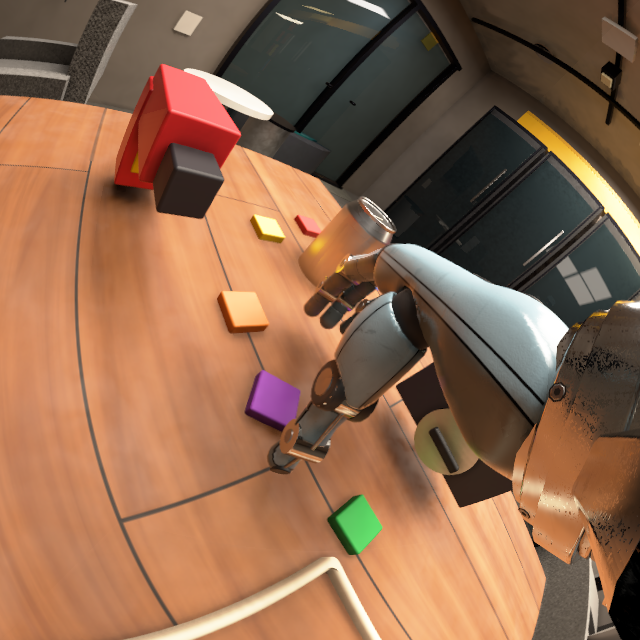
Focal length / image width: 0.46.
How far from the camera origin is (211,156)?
0.135m

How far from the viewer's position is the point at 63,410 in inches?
4.24

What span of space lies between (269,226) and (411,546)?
36.4cm

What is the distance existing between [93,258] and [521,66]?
4.592 metres

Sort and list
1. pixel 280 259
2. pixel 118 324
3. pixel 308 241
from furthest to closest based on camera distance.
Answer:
pixel 308 241 → pixel 280 259 → pixel 118 324

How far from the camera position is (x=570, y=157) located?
1.896 m

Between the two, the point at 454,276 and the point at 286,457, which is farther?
the point at 286,457

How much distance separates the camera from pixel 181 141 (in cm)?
12.1

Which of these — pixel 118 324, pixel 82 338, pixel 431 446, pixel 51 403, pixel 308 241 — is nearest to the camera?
pixel 51 403

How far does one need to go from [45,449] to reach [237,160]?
461 mm

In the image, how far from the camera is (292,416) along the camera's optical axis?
0.647 feet

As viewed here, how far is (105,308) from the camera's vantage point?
0.157 meters

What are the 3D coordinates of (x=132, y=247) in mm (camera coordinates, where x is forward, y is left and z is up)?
(197, 150, 58)

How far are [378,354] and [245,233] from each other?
253 mm

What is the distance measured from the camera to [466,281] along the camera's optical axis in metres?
0.085

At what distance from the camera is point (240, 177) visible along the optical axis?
38.6cm

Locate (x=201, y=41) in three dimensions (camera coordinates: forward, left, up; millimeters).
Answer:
(1573, 1025, 2410)

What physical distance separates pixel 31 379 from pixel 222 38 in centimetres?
301.9

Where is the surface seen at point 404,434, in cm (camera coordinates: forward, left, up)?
(28.1, -8.8, -11.9)

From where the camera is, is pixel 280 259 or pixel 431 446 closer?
pixel 431 446

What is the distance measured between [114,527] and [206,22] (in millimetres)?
3053

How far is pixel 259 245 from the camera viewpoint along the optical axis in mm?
313
